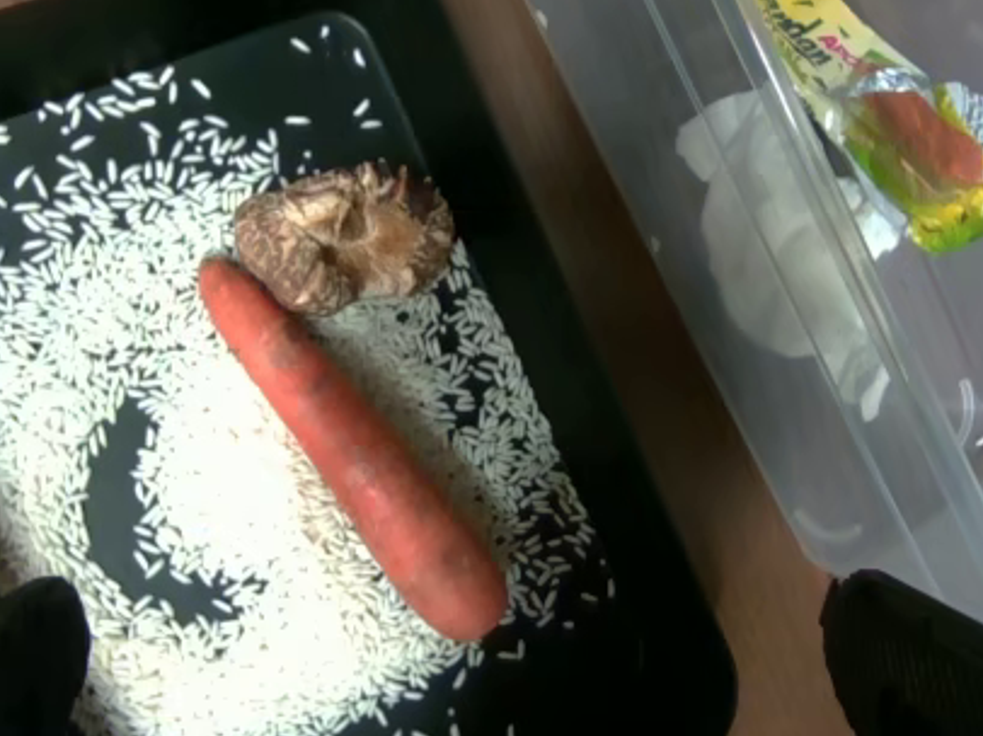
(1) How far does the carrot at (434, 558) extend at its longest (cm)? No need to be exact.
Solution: 13 centimeters
